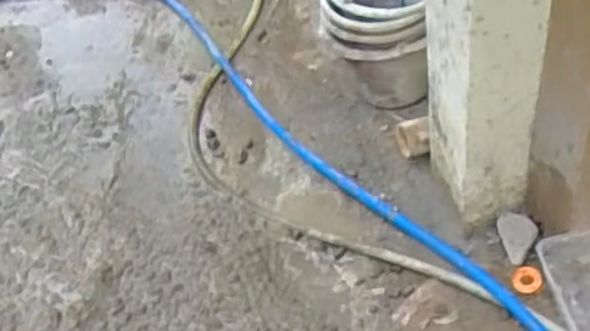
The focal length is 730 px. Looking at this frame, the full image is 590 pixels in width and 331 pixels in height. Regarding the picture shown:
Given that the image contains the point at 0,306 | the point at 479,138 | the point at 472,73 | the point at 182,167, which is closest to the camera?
the point at 472,73

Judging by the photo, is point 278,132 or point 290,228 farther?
point 278,132

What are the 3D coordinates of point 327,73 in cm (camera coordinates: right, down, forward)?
(8.6, -23.9, 189.0)

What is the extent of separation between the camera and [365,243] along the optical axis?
1499mm

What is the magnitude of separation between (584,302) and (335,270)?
481mm

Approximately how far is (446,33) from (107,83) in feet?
3.867

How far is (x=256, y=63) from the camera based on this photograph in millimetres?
2043

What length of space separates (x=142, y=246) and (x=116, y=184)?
22.7cm

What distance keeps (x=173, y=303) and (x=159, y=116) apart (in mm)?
657

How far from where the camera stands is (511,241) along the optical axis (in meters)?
1.388

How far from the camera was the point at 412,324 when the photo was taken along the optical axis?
53.34 inches

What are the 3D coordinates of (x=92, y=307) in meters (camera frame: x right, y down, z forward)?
(-0.390, 0.274, 1.458)

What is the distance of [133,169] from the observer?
177.6 centimetres

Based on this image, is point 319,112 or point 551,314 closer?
point 551,314

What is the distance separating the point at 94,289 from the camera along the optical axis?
1.486 meters

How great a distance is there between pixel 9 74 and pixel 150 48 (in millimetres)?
401

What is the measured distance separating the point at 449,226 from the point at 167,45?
1073 mm

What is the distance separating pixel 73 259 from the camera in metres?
1.554

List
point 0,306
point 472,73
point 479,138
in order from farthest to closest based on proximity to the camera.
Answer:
point 0,306
point 479,138
point 472,73

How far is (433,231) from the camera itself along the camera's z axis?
146.4 cm

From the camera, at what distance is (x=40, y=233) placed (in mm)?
1643

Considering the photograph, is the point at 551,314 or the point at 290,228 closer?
the point at 551,314

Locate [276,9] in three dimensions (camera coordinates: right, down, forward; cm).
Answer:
(-5.1, -44.4, 206.8)
